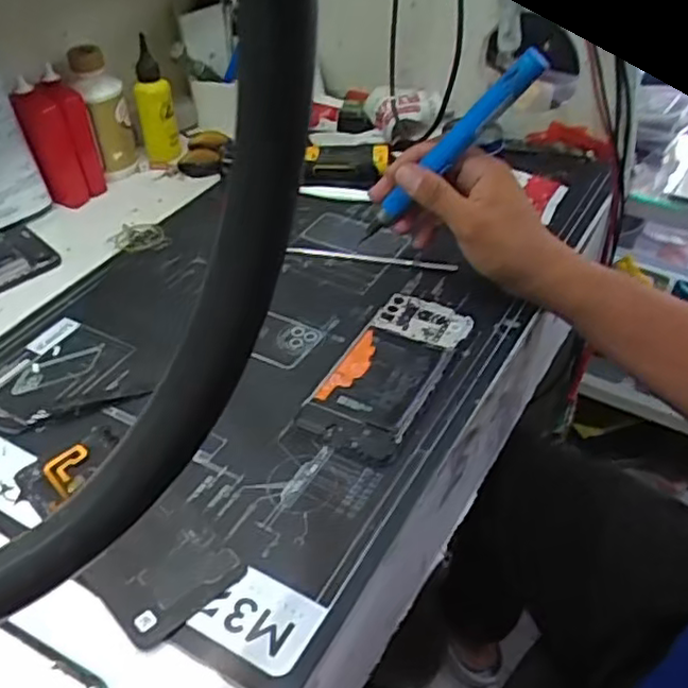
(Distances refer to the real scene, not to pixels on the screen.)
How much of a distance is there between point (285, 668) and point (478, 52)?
61.3 centimetres

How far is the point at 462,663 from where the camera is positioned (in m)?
1.106

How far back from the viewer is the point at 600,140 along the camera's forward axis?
0.715m

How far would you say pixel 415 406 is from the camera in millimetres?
478

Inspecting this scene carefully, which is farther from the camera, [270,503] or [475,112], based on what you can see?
[475,112]

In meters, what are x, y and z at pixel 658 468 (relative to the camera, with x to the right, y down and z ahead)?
(0.553, 0.219, 1.278)

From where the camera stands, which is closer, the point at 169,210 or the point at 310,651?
the point at 310,651

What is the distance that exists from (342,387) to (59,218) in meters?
0.343

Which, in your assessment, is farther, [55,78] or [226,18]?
[226,18]

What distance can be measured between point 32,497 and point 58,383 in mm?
98

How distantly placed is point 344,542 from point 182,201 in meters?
0.407

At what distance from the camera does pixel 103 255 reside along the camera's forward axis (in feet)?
2.061

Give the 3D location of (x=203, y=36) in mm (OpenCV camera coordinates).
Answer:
(-142, -311, 736)

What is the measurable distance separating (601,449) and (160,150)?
908 mm

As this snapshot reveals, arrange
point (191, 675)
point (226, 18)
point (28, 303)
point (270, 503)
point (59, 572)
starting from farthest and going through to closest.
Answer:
1. point (226, 18)
2. point (28, 303)
3. point (270, 503)
4. point (191, 675)
5. point (59, 572)

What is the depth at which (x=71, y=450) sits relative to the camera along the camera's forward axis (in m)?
0.454

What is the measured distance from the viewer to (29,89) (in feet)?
2.049

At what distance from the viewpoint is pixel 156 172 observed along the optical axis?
2.393ft

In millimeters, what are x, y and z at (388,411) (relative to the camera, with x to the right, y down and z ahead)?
(29, 44, 473)

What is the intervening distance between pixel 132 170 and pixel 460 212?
375 mm

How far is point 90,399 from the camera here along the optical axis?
1.599 feet

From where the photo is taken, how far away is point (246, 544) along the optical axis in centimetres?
41.0

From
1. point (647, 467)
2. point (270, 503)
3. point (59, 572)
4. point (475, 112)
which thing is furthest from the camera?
point (647, 467)
